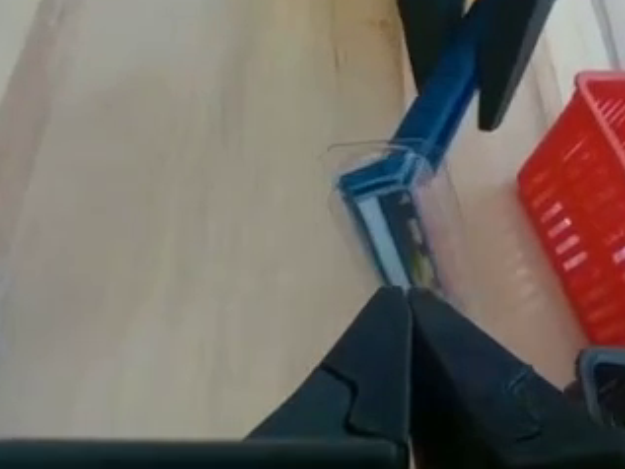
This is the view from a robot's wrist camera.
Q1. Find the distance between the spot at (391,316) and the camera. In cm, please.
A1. 9.2 cm

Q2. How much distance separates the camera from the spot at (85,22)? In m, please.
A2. 0.216 m

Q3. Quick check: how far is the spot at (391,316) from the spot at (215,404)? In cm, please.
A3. 9.9 cm

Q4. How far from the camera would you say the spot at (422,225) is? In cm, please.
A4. 12.8 cm

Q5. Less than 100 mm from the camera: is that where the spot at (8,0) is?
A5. No

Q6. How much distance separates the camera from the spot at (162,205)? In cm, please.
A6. 19.7 cm

